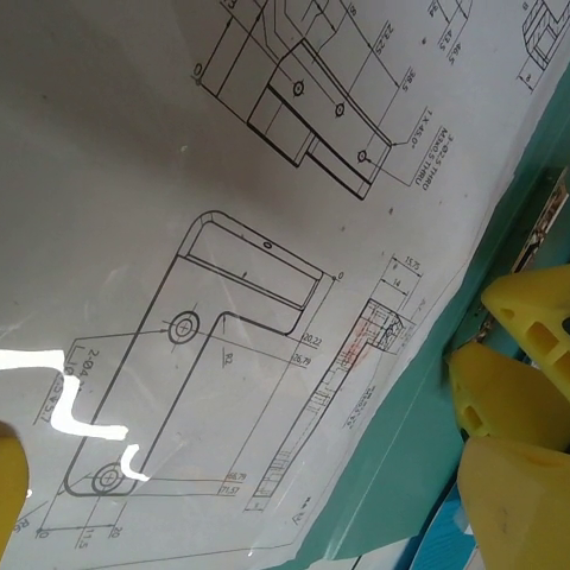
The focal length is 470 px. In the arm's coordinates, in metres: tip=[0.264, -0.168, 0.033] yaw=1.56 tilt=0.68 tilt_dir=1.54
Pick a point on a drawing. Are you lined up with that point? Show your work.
Drawing: pixel (279, 70)
Spot straight below the gripper: (171, 395)
Offset right in the picture ~ 0.030 m
Offset up in the picture ~ 0.068 m
Picture right, in the arm's axes = (cos(yaw), sin(yaw)) = (cos(1.56), sin(1.56)) = (0.011, 1.000)
Picture up, in the arm's axes = (-sin(yaw), cos(yaw)) = (-1.000, 0.011)
Move = offset right * picture right + offset up * picture up = 0.030 * (0.011, 1.000) + 0.068 * (-1.000, 0.011) = (-0.068, 0.031) m
New position = tip + move = (0.264, -0.168) + (-0.068, 0.031) = (0.196, -0.137) m
Length of the move = sqrt((-0.068)**2 + 0.031**2) = 0.075 m
Lined up (within 0.02 m)? 0.075 >= 0.02, so no
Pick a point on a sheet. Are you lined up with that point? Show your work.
Sheet: pixel (166, 234)
Spot straight below the gripper: (171, 395)
Offset right in the picture ~ 0.002 m
Offset up in the picture ~ 0.040 m
Picture right, in the arm's axes = (cos(yaw), sin(yaw)) = (cos(1.56), sin(1.56)) = (0.011, 1.000)
Picture up, in the arm's axes = (-sin(yaw), cos(yaw)) = (-1.000, 0.011)
Move = offset right * picture right + offset up * picture up = 0.002 * (0.011, 1.000) + 0.040 * (-1.000, 0.011) = (-0.040, 0.002) m
New position = tip + move = (0.264, -0.168) + (-0.040, 0.002) = (0.224, -0.166) m
Length of the move = sqrt((-0.040)**2 + 0.002**2) = 0.040 m
Lined up (within 0.02 m)? 0.040 >= 0.02, so no
